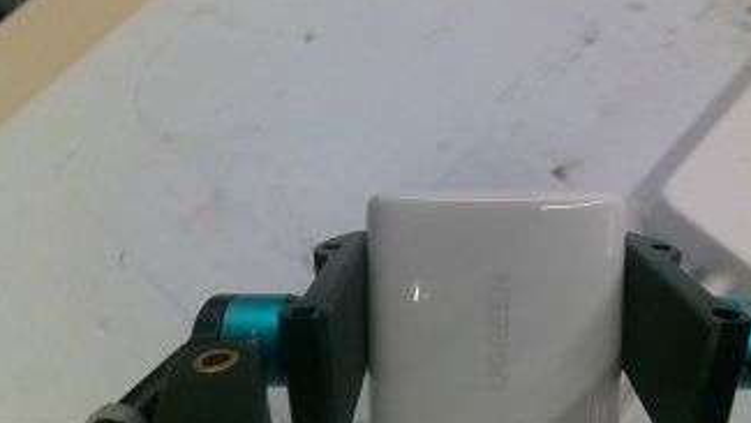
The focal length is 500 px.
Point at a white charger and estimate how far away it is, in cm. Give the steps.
Location: (495, 266)
Endpoints: (370, 330), (620, 330)
Size in the image = 620 - 370 = 250 px
True size ≈ 4.6 cm
Distance from the camera = focal length * true size / size in the image = 500 * 4.6 / 250 = 9.2 cm
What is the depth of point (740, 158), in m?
0.203
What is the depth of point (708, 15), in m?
0.255
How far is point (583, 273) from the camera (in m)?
0.091
